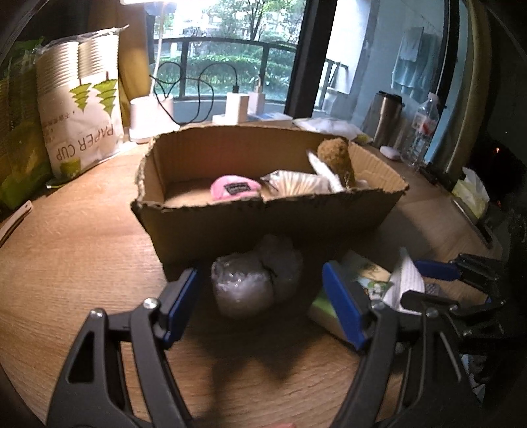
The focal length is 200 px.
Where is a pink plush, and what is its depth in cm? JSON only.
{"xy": [227, 186], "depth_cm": 18.4}
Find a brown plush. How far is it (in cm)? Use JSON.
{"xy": [332, 152], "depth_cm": 21.5}
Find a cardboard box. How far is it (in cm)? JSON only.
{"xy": [187, 227], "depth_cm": 12.2}
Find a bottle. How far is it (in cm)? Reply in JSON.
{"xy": [421, 142], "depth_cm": 38.9}
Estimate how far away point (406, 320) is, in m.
0.06
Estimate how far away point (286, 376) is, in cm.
9.9
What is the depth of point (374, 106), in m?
0.45
